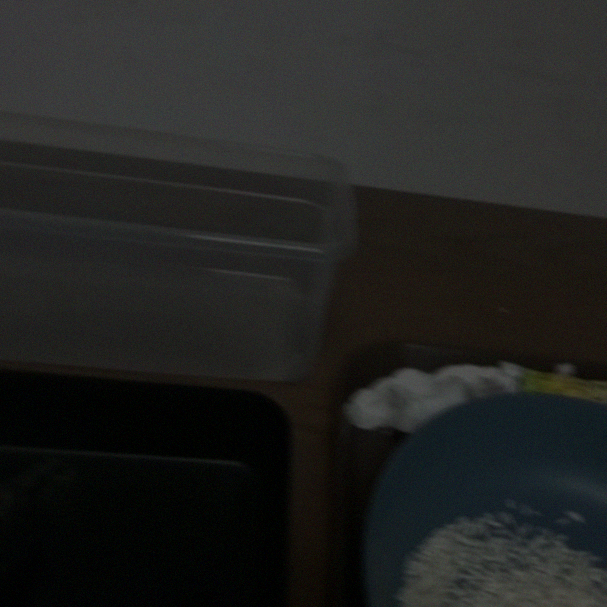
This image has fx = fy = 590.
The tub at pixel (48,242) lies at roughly 29.0 cm from the camera.
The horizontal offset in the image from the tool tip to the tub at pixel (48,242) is 15.4 cm left.
